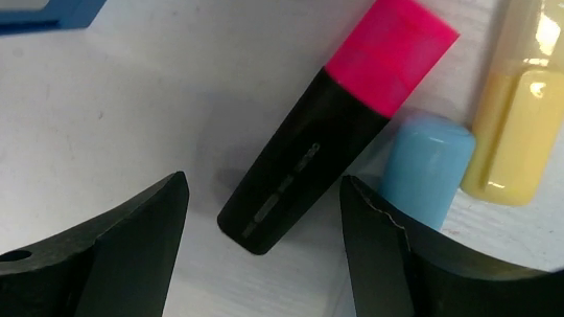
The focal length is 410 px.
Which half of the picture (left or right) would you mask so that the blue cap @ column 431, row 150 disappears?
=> Right
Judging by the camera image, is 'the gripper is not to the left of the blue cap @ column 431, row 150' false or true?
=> False
